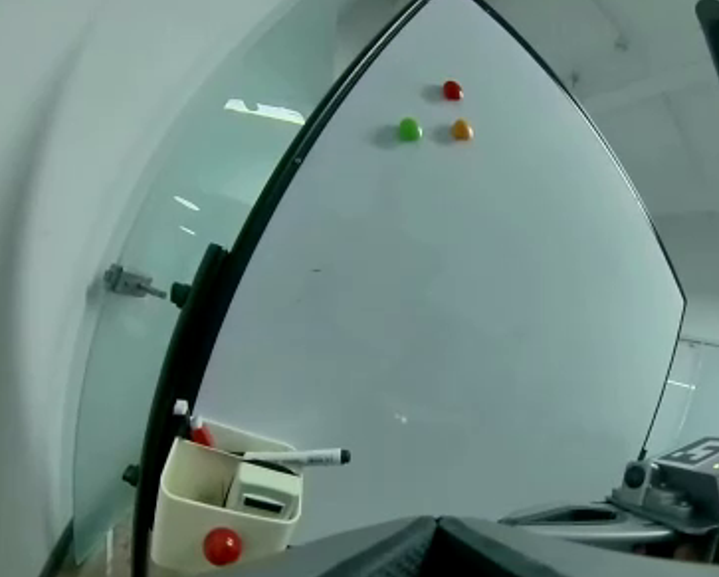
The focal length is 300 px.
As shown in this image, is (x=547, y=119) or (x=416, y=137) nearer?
(x=416, y=137)

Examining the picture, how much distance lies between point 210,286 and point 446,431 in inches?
13.31

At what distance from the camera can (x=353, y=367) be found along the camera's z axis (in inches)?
13.23

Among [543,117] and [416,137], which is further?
[543,117]

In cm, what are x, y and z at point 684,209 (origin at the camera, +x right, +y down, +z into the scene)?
(338.6, -115.6, 216.2)

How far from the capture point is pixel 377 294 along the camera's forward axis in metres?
0.348

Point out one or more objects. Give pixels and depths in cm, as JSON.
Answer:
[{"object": "marker", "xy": [308, 457], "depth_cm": 26.1}]

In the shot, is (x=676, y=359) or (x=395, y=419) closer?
(x=395, y=419)

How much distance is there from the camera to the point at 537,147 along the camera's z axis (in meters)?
0.439

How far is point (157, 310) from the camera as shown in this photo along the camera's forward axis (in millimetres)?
1100

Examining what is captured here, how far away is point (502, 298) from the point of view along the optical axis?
0.404 m

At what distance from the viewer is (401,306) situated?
14.04 inches

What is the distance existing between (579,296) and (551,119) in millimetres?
328

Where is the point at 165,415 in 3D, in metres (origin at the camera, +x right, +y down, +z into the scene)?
(-0.199, 0.113, 0.267)

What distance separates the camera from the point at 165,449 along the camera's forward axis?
263 millimetres

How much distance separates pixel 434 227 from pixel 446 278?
67mm

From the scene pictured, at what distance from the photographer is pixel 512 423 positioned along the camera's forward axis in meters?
0.406

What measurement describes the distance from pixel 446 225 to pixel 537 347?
254mm
